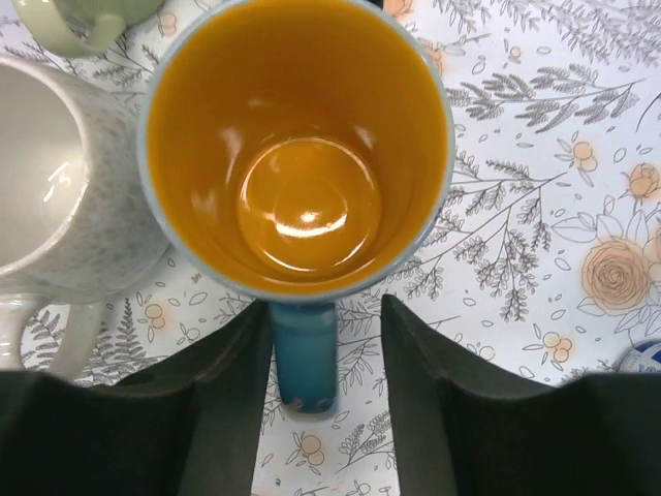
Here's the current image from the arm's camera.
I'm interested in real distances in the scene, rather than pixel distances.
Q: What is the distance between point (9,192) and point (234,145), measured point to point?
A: Approximately 0.159 metres
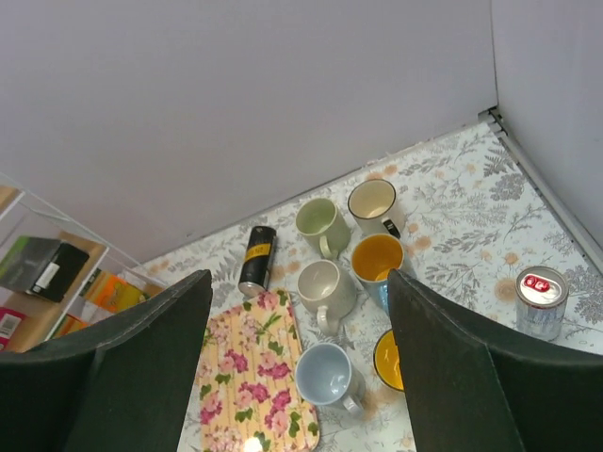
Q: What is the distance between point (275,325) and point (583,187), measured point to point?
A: Approximately 0.550 metres
